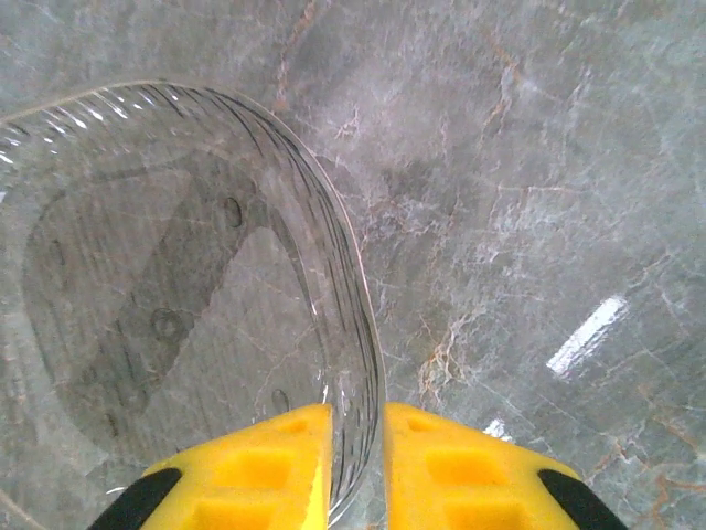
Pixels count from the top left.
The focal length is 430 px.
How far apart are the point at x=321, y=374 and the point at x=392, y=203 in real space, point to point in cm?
5.8 cm
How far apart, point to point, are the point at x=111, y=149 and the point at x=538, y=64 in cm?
13.0 cm
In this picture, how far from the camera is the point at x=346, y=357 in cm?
13.5 cm
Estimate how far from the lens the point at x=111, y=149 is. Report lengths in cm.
13.7 cm
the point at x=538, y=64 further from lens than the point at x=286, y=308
nope
